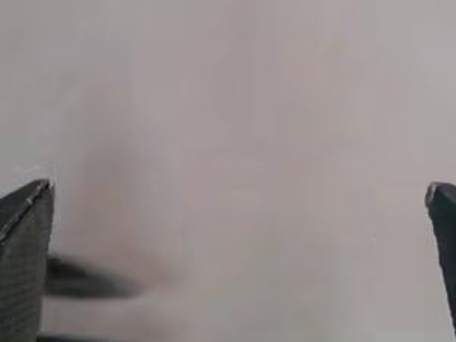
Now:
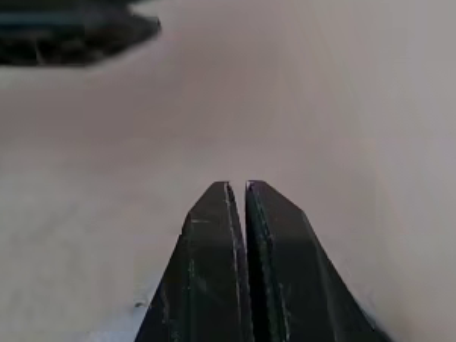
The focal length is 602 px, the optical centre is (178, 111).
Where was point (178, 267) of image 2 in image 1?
on the gripper
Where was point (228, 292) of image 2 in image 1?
on the gripper
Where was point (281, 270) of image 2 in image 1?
on the gripper
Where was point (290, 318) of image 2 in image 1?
on the gripper
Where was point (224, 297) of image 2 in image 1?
on the gripper
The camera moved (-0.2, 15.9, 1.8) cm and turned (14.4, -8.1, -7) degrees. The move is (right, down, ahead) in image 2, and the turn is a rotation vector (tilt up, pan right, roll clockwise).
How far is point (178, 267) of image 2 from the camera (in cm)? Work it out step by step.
In image 1: it moves with the camera, so can't triangulate
Depth ≈ 7.5 cm
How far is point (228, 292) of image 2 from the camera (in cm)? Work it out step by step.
In image 1: it moves with the camera, so can't triangulate
Depth ≈ 6.9 cm
